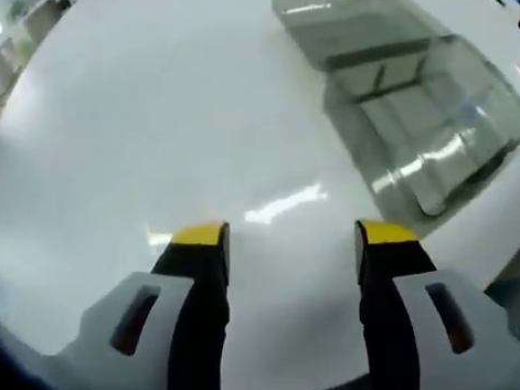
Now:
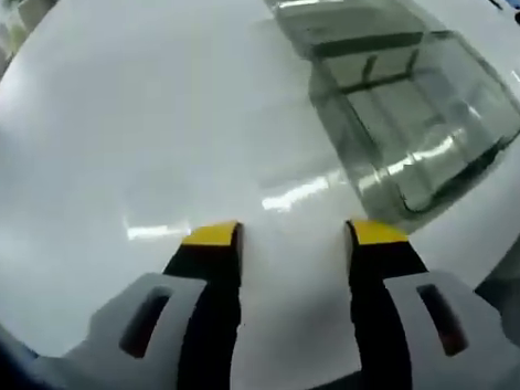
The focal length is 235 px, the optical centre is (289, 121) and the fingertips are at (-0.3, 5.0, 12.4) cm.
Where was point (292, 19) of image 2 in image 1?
[302, 29]
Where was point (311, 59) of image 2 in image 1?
[325, 70]
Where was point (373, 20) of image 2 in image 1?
[381, 27]
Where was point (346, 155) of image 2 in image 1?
[360, 160]
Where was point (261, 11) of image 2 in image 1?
[269, 21]
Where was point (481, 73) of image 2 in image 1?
[488, 75]
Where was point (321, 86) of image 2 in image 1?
[335, 95]
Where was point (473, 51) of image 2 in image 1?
[479, 54]
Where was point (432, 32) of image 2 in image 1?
[438, 37]
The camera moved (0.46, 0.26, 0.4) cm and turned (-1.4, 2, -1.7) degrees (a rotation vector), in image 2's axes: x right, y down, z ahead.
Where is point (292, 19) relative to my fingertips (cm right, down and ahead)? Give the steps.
In image 1: (302, 29)
Lens distortion: small
Without the rotation = (302, 29) rotated by (1.4, -2, 1.7) degrees = (297, 23)
Parallax in x = 297 - 292 = 5 px, too small to triangulate
Depth ≈ 18.9 cm
Right of the camera ≈ 0.2 cm
Down from the camera ≈ -8.8 cm
From the fingertips = (right, down, depth) - fingertips = (0.2, -8.8, 18.9) - (-0.3, 5.0, 12.4) = (0.5, -13.8, 6.5) cm
Is that point where the fingertips would close? no
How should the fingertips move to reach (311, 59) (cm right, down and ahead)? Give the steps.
In image 1: (325, 70)
Lens distortion: small
Without the rotation = (325, 70) rotated by (1.4, -2, 1.7) degrees = (318, 65)
Parallax in x = 318 - 311 = 7 px, too small to triangulate
Depth ≈ 14.5 cm
Right of the camera = (x - centre x) × depth / focal length = (311 - 289) × 14.5 / 235 = 1.4 cm
Down from the camera = (y - centre y) × depth / focal length = (59 - 121) × 14.5 / 235 = -3.8 cm
From the fingertips = (right, down, depth) - fingertips = (1.4, -3.8, 14.5) - (-0.3, 5.0, 12.4) = (1.7, -8.8, 2.1) cm
Is that point where the fingertips would close? no
